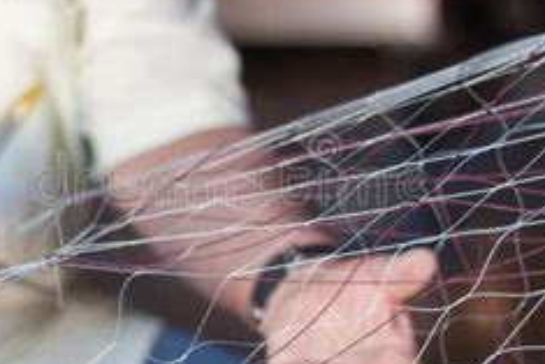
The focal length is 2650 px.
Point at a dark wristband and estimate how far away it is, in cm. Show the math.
Pixel: (279, 274)
Edge pixels: (251, 304), (316, 244)
Span in pixels = √((316 - 251)² + (304 - 244)²) = 88 px
Real span ≈ 6.3 cm
Distance from the camera = focal length · real span / span in pixels = 2650 · 6.3 / 88 = 189.7 cm
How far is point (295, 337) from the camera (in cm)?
177.0
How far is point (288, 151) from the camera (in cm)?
188.9
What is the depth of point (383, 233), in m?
1.797
